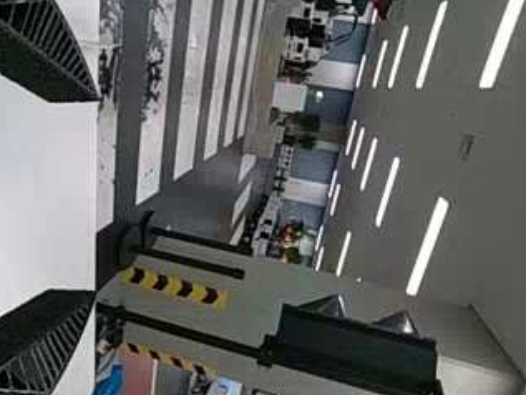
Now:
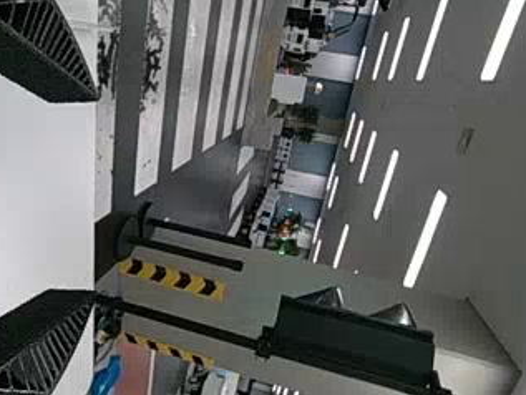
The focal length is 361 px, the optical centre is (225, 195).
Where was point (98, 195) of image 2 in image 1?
[100, 203]
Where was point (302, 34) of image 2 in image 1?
[302, 43]
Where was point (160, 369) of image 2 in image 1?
[162, 380]
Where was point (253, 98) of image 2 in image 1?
[254, 106]
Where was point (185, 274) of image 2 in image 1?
[186, 283]
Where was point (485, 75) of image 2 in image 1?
[484, 82]
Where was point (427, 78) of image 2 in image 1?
[426, 85]
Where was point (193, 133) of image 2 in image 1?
[194, 142]
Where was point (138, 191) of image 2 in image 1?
[140, 200]
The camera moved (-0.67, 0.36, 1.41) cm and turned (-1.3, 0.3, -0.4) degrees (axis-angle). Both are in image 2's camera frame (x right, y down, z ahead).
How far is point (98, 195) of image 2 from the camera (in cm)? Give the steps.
Same point in image 1: (100, 203)
Lens distortion: small
Without the rotation = (100, 203) rotated by (1.3, -0.3, 0.4) degrees = (98, 194)
Shift in y = 194 − 195 = -1 px, too small to triangulate
Depth ≈ 215.9 cm
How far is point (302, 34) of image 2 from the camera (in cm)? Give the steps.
Same point in image 1: (302, 43)
Lens distortion: small
Without the rotation = (302, 43) rotated by (1.3, -0.3, 0.4) degrees = (302, 34)
Shift in x = 302 − 302 = 0 px, too small to triangulate
Depth ≈ 828.9 cm
